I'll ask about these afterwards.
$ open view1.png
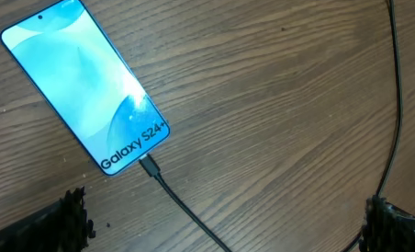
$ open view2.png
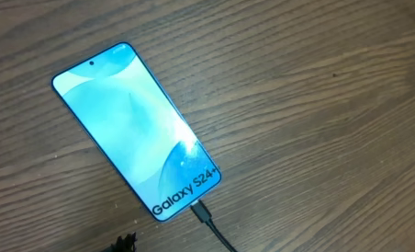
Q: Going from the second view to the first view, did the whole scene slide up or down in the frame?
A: Up
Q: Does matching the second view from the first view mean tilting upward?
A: Yes
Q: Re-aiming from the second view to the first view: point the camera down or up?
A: Down
